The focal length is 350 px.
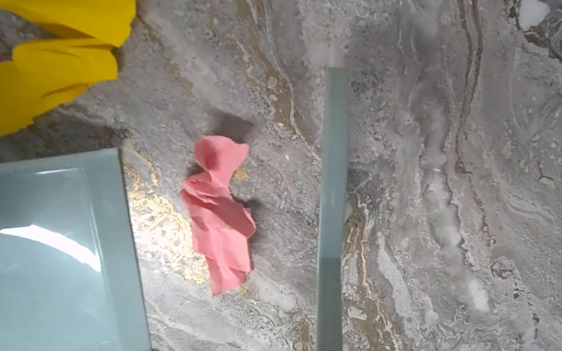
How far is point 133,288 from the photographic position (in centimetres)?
21.3

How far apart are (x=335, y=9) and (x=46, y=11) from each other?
0.128 metres

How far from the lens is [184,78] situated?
0.620 feet

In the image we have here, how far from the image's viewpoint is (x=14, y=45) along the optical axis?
18.2cm

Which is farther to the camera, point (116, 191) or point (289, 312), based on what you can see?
point (289, 312)

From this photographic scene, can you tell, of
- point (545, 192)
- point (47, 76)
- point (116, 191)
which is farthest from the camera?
point (545, 192)

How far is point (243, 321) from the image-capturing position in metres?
0.227

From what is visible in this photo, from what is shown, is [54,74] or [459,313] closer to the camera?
[54,74]

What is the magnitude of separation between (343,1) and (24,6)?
13.9 cm

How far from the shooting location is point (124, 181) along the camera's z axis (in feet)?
0.654

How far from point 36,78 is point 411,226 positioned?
210 mm

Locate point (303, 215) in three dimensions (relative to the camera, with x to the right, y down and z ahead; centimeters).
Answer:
(1.4, 2.3, 21.2)

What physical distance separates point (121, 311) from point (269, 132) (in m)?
0.132

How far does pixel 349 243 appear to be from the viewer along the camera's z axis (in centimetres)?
21.9

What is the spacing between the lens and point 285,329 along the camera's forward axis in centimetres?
23.1

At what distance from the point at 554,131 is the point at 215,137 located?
214 millimetres

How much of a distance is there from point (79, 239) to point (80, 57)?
87mm

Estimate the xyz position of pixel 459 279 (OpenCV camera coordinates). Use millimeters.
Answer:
(130, 71, 233)

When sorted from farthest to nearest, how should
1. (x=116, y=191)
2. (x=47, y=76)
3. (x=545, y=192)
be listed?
(x=545, y=192) → (x=116, y=191) → (x=47, y=76)

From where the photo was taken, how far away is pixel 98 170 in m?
0.195

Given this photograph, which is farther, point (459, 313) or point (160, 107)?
point (459, 313)

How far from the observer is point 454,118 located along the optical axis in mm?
204

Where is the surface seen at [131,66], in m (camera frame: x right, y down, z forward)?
(-0.070, -0.048, 0.186)
